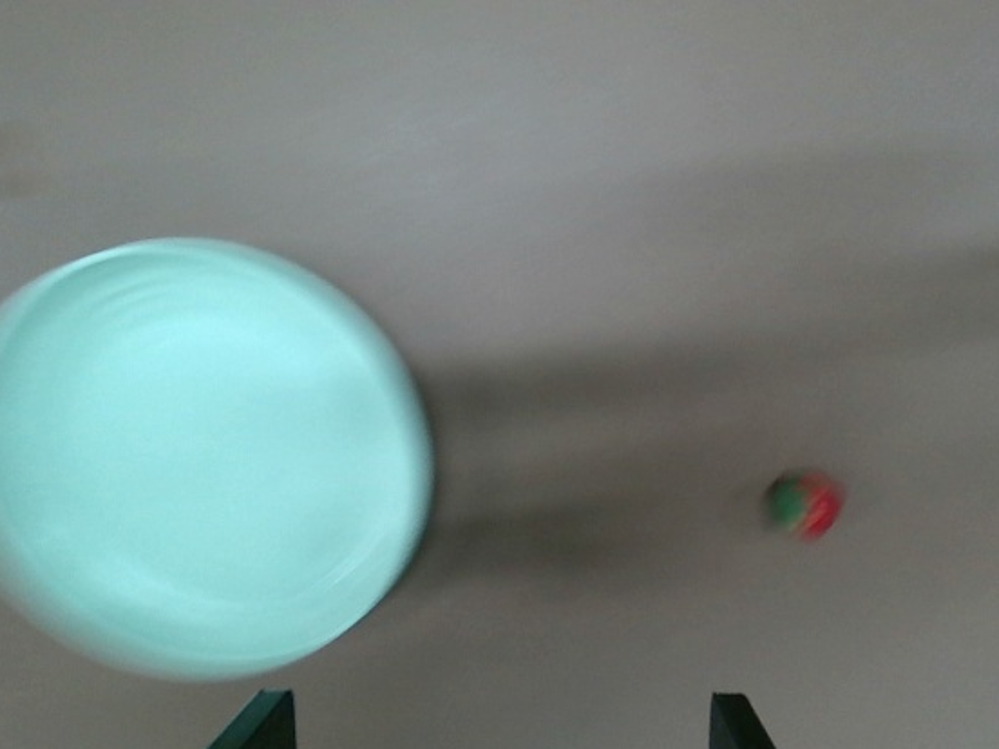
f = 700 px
Is the lone strawberry at (x=804, y=507) too wide to fit in the gripper, which opens to 2 cm?
=> Yes.
To bring the lone strawberry at (x=804, y=507) to the plate at (x=181, y=464), is the motion to the right or to the left in the image?
=> Left.
